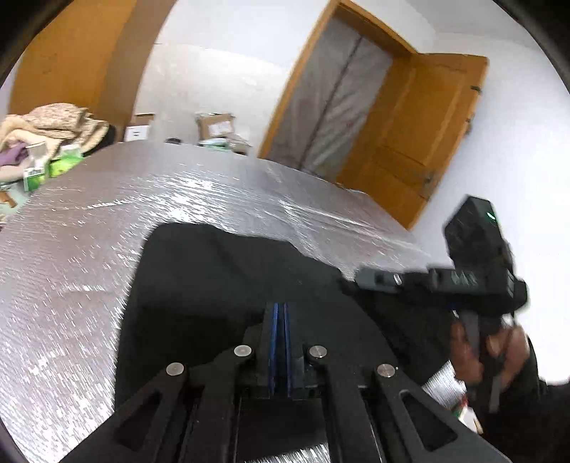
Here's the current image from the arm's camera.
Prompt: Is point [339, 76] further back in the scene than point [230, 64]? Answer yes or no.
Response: yes

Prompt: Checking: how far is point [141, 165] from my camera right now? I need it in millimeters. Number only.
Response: 352

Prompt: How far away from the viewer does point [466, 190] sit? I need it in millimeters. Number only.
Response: 840

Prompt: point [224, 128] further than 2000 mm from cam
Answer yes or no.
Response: no

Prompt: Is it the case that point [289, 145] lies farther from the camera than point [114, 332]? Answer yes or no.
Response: yes

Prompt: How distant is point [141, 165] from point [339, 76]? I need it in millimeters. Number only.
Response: 1786

